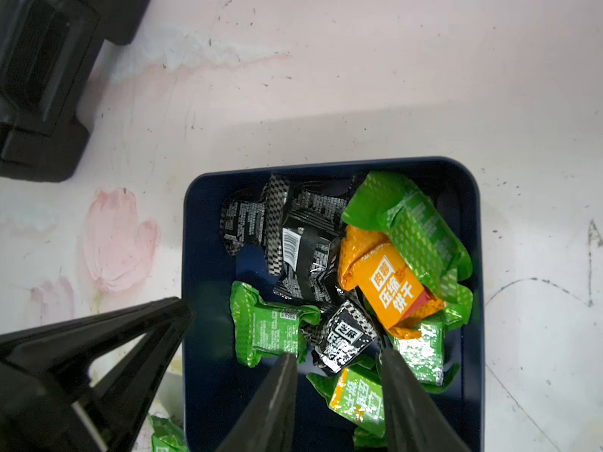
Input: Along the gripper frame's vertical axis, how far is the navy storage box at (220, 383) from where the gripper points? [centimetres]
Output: Go 11.5 cm down.
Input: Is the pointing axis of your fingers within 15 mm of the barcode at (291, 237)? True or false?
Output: false
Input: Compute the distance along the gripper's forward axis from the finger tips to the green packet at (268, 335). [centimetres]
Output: Looks like 7.6 cm.
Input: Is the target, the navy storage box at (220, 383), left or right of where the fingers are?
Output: The navy storage box at (220, 383)? left.
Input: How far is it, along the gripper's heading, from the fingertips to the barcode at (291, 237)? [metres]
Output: The barcode at (291, 237): 0.084 m.
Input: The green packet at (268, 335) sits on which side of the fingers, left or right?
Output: The green packet at (268, 335)? left.
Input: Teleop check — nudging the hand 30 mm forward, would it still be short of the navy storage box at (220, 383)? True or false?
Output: true
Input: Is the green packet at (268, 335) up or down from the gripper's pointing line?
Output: It's down.
